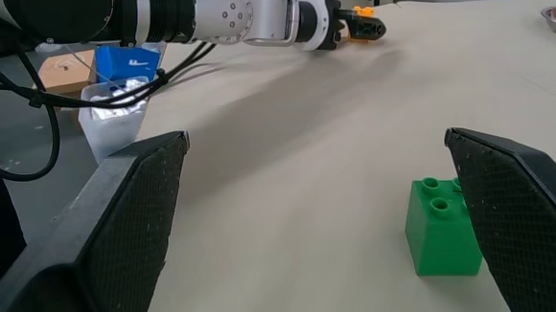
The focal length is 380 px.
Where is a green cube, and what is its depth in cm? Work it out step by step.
Position in the image: (444, 247)
Edges: (425, 178), (452, 275)
Span in pixels = √((452 − 425)² + (275 − 178)²) = 101 px
Physical span ≈ 5.1 cm
Distance from the camera = focal length × physical span ÷ span in pixels = 380 × 5.1 ÷ 101 = 19.2 cm
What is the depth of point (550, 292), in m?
0.063
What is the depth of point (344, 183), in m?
0.264
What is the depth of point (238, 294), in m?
0.191
